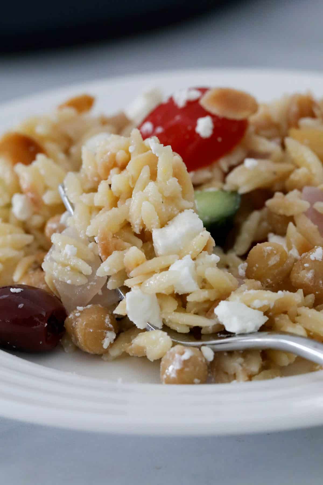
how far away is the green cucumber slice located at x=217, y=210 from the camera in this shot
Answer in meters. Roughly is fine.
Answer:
0.19 m
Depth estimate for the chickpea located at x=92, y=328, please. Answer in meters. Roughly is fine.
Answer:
0.16 m
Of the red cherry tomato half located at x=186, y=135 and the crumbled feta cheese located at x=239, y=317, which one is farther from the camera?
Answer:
The red cherry tomato half
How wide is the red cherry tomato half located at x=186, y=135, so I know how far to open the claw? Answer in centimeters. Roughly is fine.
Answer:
2 cm
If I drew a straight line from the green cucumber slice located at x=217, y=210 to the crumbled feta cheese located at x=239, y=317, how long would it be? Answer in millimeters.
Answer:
41 mm
